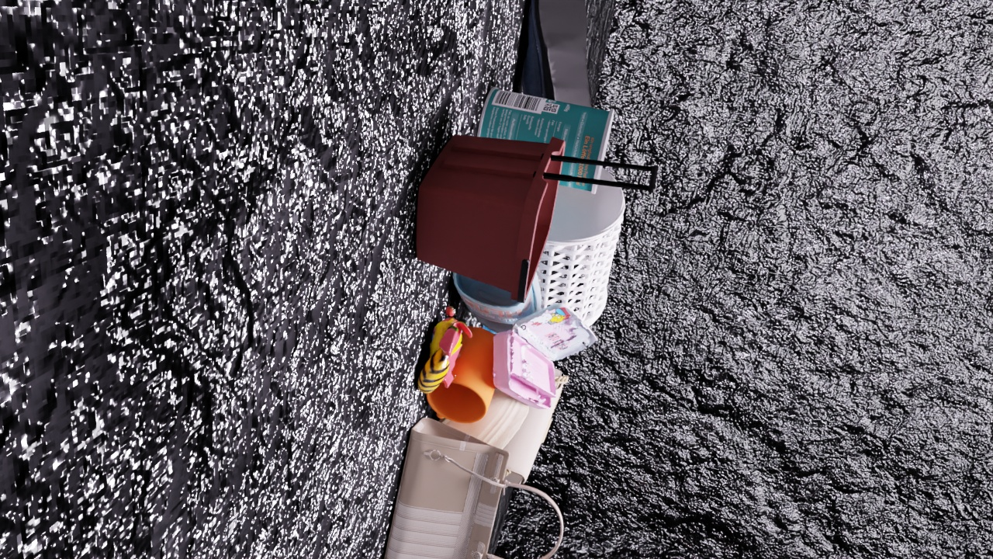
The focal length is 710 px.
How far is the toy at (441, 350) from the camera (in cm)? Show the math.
Edge pixels: (455, 310), (421, 391)
Actual size ~ 10.1 cm
Size in the image = sqrt((455 - 421)**2 + (391 - 310)**2) = 88 px
Depth = focal length * actual size / size in the image = 710 * 10.1 / 88 = 81.5 cm
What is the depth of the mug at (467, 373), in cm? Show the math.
Edge pixels: (493, 334), (441, 418)
Actual size ~ 12.7 cm
Size in the image = sqrt((493 - 441)**2 + (418 - 334)**2) = 99 px
Depth = focal length * actual size / size in the image = 710 * 12.7 / 99 = 91.1 cm
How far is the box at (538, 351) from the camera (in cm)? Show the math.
Edge pixels: (566, 307), (506, 395)
Actual size ~ 13.9 cm
Size in the image = sqrt((566 - 506)**2 + (395 - 307)**2) = 107 px
Depth = focal length * actual size / size in the image = 710 * 13.9 / 107 = 92.2 cm
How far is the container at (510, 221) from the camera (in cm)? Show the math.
Edge pixels: (418, 187), (655, 187)
Actual size ~ 22.4 cm
Size in the image = 655 - 418 = 237 px
Depth = focal length * actual size / size in the image = 710 * 22.4 / 237 = 67.1 cm
